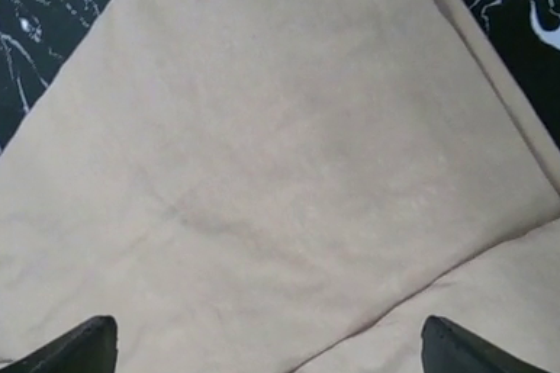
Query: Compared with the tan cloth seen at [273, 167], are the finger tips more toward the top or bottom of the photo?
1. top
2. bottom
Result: 2
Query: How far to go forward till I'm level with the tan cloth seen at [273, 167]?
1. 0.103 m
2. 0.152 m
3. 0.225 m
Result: 2
